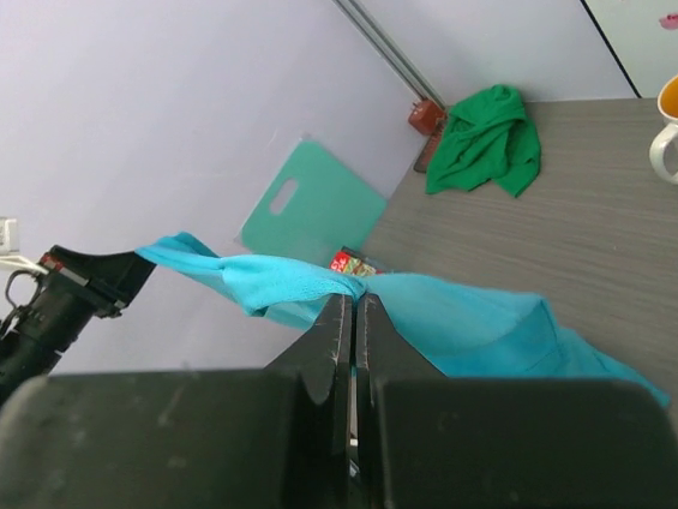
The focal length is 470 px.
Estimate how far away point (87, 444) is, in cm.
3.2
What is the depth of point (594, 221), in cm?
68.9
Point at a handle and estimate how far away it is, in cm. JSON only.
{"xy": [670, 132], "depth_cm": 55.5}
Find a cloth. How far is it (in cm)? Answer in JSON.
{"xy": [489, 142], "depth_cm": 84.9}
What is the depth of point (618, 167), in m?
0.707
